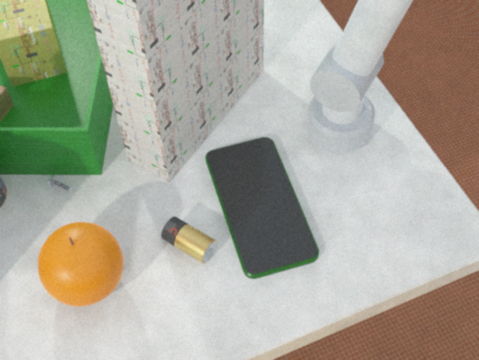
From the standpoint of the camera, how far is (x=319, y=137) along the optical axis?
2.474 feet

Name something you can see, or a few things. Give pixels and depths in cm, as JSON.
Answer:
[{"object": "battery", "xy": [188, 239], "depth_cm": 68.0}]

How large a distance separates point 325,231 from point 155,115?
8.07 inches

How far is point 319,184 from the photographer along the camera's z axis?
0.744 metres

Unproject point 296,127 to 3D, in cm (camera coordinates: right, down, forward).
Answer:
(6.4, -5.9, 78.9)

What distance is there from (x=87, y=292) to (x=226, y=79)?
0.274m

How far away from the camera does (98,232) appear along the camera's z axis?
0.642 m

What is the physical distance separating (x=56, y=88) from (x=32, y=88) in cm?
2.8

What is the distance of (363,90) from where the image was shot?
0.687 meters

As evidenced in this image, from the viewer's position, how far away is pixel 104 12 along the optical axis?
1.919 ft

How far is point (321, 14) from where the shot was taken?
89.3 centimetres

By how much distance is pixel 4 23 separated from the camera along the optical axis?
2.587ft

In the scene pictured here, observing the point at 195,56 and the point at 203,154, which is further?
the point at 203,154

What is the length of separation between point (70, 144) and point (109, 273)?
15.5cm

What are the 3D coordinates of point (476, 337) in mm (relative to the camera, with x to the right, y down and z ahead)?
(481, 320, 1439)

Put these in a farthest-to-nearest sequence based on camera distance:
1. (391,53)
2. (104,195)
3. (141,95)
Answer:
(391,53)
(104,195)
(141,95)

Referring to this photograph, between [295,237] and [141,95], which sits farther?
[295,237]

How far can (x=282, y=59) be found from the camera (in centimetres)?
85.0
